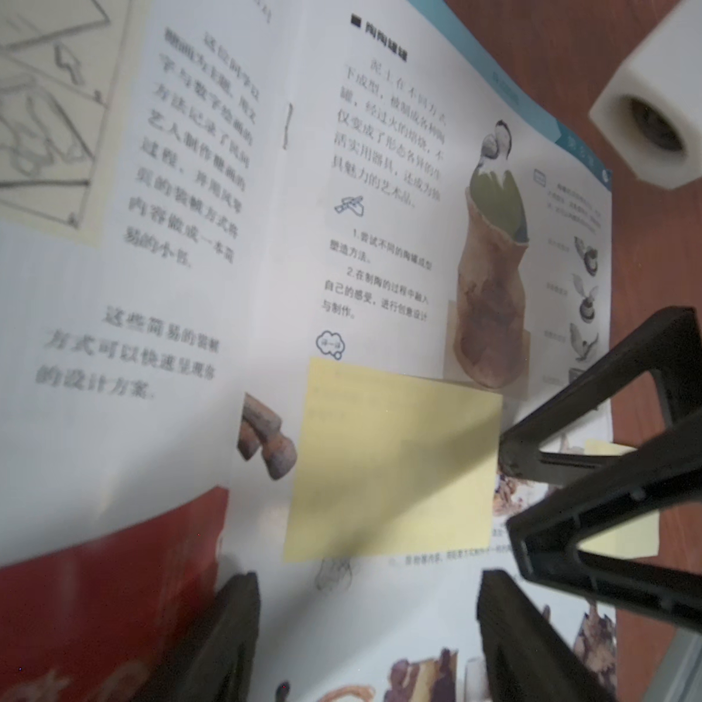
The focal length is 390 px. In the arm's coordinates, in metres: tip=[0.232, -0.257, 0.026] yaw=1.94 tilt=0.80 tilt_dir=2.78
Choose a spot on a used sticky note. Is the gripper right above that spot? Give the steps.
Used sticky note: at (398, 455)
Where the gripper would land: (339, 551)
Offset right in the picture: about 0.020 m
Offset up in the picture: about 0.024 m
Picture right, in the arm's axes = (cos(yaw), sin(yaw)) = (cos(1.94), sin(1.94)) = (-0.361, 0.933)
Picture up, in the arm's axes = (-sin(yaw), cos(yaw)) = (-0.933, -0.361)
Move = offset right * picture right + offset up * picture up = 0.020 * (-0.361, 0.933) + 0.024 * (-0.933, -0.361) = (-0.030, 0.010) m
Target = tip + move = (0.232, -0.257) + (-0.030, 0.010) = (0.202, -0.247) m
Distance to move = sqrt((-0.030)^2 + 0.010^2) = 0.032 m
Lined up (within 0.02 m)? 0.032 >= 0.02, so no
